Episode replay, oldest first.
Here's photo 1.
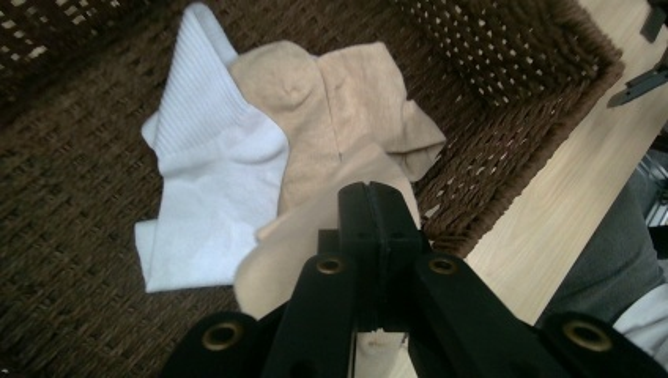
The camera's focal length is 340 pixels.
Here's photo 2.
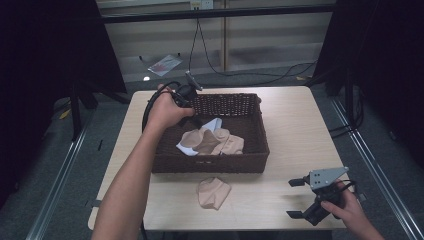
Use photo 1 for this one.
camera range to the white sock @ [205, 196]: 24 cm
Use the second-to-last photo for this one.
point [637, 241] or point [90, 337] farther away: point [637, 241]
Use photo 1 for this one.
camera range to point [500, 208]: 18 cm
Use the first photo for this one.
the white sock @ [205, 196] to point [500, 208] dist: 19 cm
